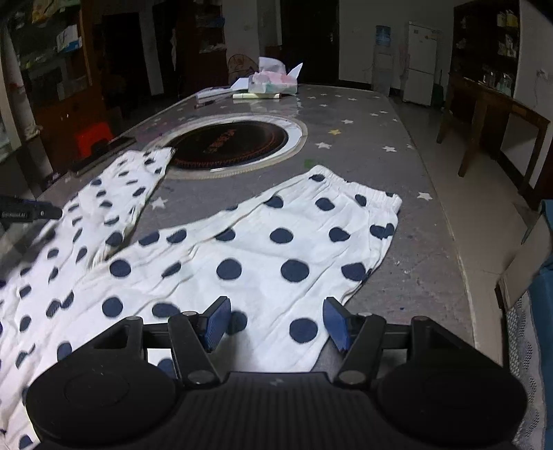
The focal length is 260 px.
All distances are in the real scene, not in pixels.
Query: The spot at [223, 36] from the spot at [148, 60], distance?
Result: Roughly 161 cm
Query: Depth order question: does the spot at [62, 312] come after the spot at [148, 60] going away from the camera? True or false?
Result: False
Query: Tell me the distance from the viewpoint to the spot at [289, 133].
Result: Roughly 44 cm
Query: Find how much deeper the spot at [223, 36] is than the spot at [454, 149] in this image.
Result: Roughly 105 cm
Query: Does the gap between the lens and the spot at [205, 156] exceed 21 cm? True or false?
Result: True
